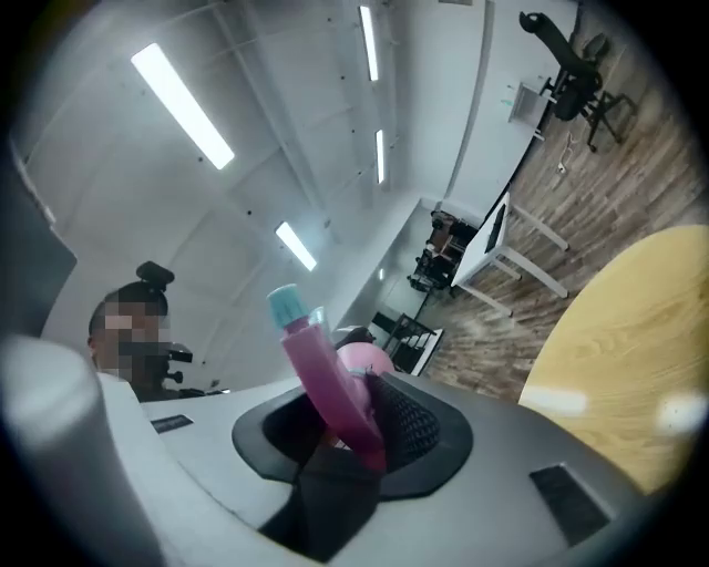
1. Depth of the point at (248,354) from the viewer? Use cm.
402.1 cm, roughly.
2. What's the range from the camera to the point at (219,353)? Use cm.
332.1 cm, roughly.
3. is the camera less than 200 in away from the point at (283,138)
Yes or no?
yes
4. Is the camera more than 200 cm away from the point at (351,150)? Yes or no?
yes
